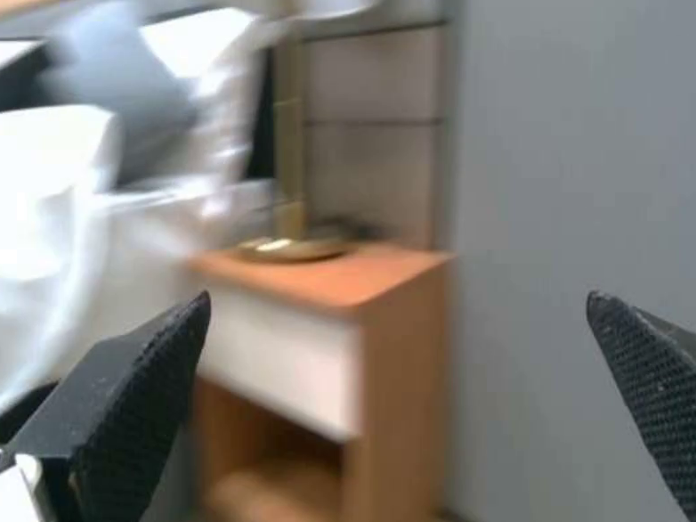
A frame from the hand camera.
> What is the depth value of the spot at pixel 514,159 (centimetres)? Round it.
about 70 centimetres
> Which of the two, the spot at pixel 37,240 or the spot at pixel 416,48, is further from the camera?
the spot at pixel 416,48
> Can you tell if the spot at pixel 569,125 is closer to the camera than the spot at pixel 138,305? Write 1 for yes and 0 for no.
1
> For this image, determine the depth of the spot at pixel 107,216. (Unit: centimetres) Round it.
about 70 centimetres
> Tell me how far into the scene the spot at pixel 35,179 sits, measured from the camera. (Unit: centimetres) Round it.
about 53 centimetres
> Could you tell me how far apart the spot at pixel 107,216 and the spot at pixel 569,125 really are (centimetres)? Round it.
about 72 centimetres
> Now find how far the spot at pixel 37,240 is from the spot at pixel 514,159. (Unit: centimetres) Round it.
about 67 centimetres
